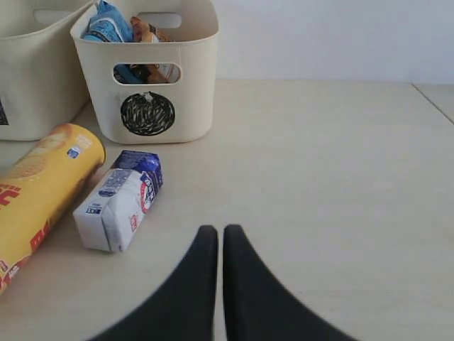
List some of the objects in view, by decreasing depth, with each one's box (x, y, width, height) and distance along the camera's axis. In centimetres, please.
brown snack bag: [131, 16, 49, 68]; 52.3 cm
blue snack bag: [82, 0, 61, 84]; 46.8 cm
white plastic basket: [0, 0, 92, 141]; 44.5 cm
white plastic basket: [71, 0, 147, 144]; 44.3 cm
white blue carton: [73, 151, 90, 101]; 30.7 cm

